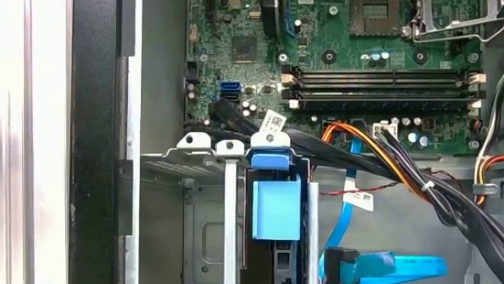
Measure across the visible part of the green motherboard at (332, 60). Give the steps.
True size ≈ 24.5 cm
Opposite edges: (187, 57), (481, 65)
Size in the image = √((481 - 187)² + (65 - 57)²) = 294 px
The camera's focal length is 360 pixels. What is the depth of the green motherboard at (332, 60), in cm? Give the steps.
Depth = focal length · true size / size in the image = 360 · 24.5 / 294 = 30.0 cm
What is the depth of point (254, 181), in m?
0.161
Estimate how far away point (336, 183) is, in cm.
31.5
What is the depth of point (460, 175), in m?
0.303
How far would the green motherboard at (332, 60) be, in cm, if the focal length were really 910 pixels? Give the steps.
Depth = focal length · true size / size in the image = 910 · 24.5 / 294 = 75.8 cm
